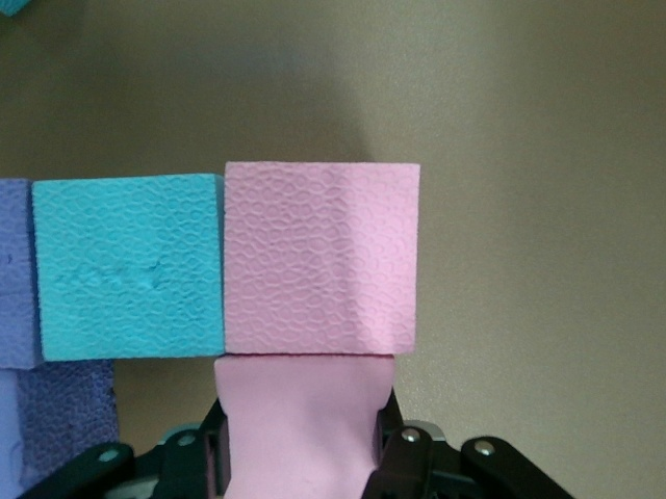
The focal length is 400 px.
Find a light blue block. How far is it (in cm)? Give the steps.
Position in the image: (130, 246)
Edges: (38, 272), (221, 264)
Apparent span = √((221 − 38)² + (272 − 264)²) = 183 px
Actual span ≈ 5.8 cm
Depth = focal length × actual span / apparent span = 400 × 5.8 / 183 = 12.7 cm
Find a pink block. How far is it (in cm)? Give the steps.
Position in the image: (319, 234)
Edges: (225, 257), (415, 259)
Apparent span = √((415 − 225)² + (259 − 257)²) = 190 px
Actual span ≈ 5.9 cm
Depth = focal length × actual span / apparent span = 400 × 5.9 / 190 = 12.4 cm
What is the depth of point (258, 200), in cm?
12.5
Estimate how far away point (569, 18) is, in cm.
18.4
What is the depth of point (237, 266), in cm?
12.6
